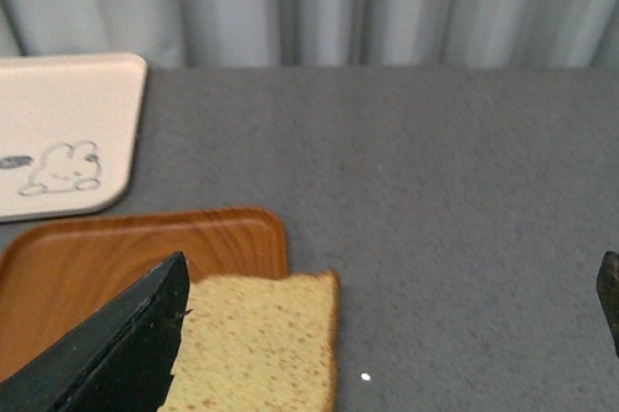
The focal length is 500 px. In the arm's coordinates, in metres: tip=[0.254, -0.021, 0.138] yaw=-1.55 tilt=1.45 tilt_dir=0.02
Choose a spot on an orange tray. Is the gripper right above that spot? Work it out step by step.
Orange tray: at (70, 265)
Spot straight below the gripper: below the image
Offset right in the image ~ -0.216 m
Offset up in the image ~ 0.190 m
Image right, in the arm's axes = (cos(yaw), sin(yaw)) = (cos(-1.55), sin(-1.55)) = (0.021, -1.000)
Image up, in the arm's axes = (-sin(yaw), cos(yaw)) = (1.000, 0.021)
Move = offset right * image right + offset up * image up = -0.216 * (0.021, -1.000) + 0.190 * (1.000, 0.021) = (0.185, 0.220) m
New position = tip + move = (0.254, -0.021) + (0.185, 0.220) = (0.439, 0.199) m
Distance to move = sqrt(0.185**2 + 0.220**2) = 0.287 m
Lined up (within 0.02 m)? 0.287 >= 0.02, so no
